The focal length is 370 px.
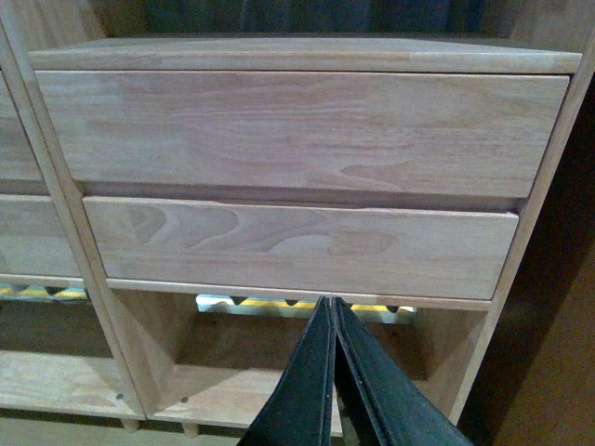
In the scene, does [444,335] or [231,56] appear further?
[444,335]

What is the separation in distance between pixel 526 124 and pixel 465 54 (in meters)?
0.097

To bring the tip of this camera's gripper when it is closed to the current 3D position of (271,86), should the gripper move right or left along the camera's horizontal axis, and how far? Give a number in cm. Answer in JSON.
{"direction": "left", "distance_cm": 3.3}

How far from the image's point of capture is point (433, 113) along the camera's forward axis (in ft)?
1.214

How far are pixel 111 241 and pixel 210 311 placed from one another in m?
0.496

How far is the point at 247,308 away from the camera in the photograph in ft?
3.168

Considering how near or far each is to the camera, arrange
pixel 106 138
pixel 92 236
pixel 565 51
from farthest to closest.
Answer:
1. pixel 92 236
2. pixel 106 138
3. pixel 565 51

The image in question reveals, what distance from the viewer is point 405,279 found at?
1.587 feet

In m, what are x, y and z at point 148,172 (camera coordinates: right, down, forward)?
(-0.177, -0.065, 0.438)

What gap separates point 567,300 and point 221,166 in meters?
0.532

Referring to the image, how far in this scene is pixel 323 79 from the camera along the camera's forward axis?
362 millimetres

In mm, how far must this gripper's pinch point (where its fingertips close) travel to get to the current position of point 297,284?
409

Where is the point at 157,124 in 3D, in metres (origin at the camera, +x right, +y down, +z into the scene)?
(-0.153, -0.113, 0.404)

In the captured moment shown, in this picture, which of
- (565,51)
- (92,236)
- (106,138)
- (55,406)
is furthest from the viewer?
(55,406)

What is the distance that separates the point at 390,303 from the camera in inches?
19.87

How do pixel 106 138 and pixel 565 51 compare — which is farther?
pixel 106 138

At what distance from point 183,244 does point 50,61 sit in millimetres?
249

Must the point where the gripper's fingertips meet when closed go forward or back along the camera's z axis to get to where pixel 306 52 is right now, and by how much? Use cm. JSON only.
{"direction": "forward", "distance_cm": 25.5}

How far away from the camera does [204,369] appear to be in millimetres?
806

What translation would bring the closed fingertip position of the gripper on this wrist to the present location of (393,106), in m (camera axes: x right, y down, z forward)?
(0.089, -0.144, 0.269)

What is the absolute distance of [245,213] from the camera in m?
0.456

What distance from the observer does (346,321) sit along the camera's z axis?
8.6cm

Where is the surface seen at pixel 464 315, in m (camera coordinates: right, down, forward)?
(0.270, 0.143, 0.595)

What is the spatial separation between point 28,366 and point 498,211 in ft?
3.186

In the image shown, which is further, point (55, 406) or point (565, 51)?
point (55, 406)

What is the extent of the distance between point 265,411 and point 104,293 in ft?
1.869

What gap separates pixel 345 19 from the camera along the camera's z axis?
2.121 feet
